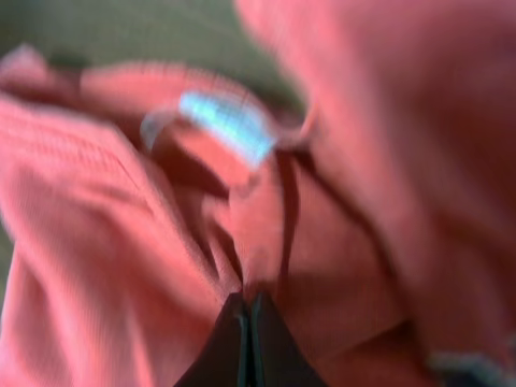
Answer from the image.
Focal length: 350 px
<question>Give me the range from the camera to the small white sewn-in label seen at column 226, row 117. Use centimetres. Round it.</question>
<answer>About 13 centimetres from the camera.</answer>
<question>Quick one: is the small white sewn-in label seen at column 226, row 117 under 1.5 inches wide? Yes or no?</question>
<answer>yes</answer>
